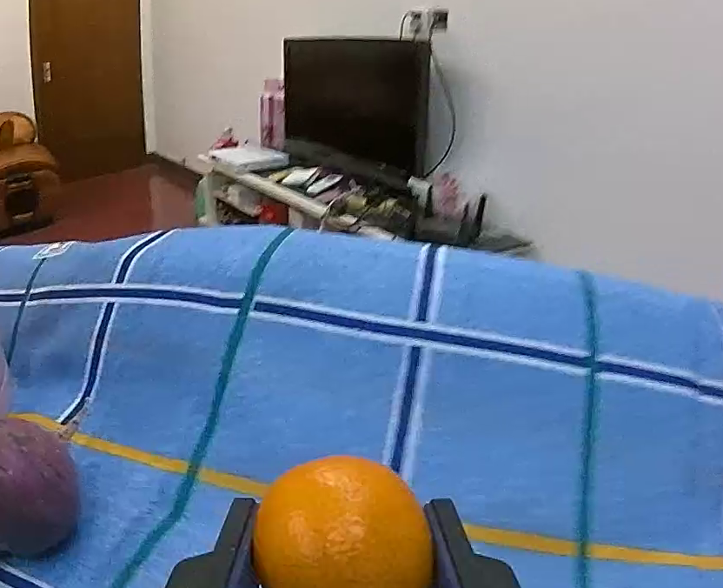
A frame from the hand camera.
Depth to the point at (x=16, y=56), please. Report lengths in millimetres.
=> 3132 mm
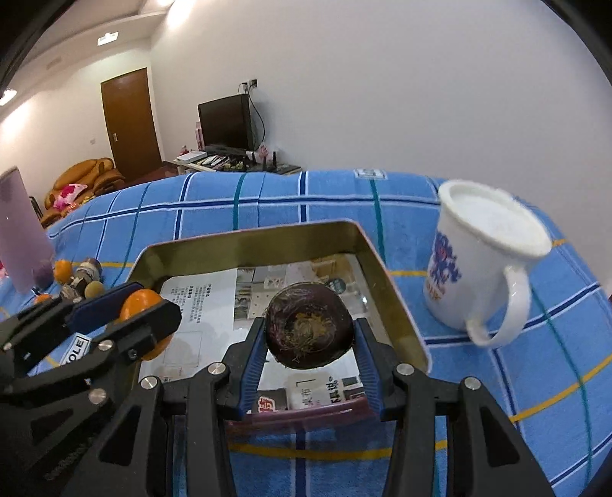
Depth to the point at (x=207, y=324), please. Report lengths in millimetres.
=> 176 mm
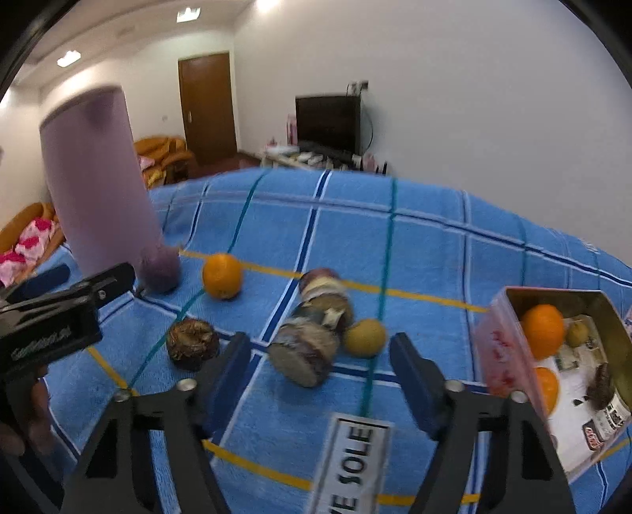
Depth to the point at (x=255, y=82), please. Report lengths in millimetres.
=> 2486 mm
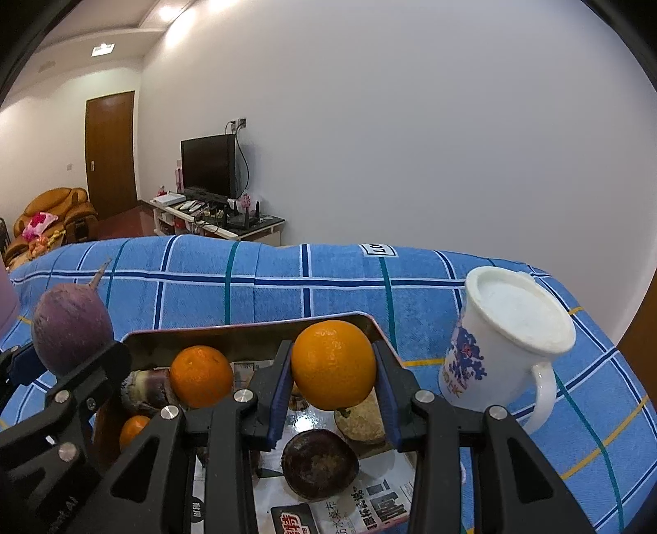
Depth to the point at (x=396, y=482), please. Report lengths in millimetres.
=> 118 mm
